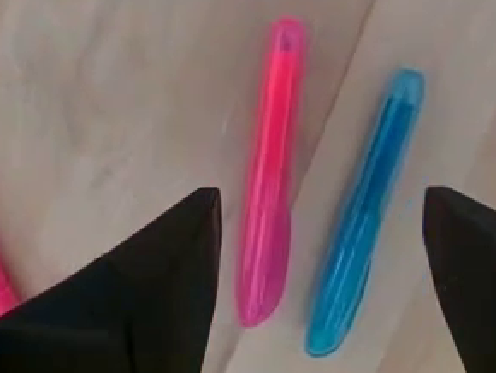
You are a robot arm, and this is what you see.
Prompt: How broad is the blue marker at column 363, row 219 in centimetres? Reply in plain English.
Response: About 1.2cm, judging by the image.

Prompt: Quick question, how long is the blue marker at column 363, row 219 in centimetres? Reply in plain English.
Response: It comes to about 8.9cm.

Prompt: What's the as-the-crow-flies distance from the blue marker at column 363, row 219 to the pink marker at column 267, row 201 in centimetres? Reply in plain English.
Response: About 2.8cm.

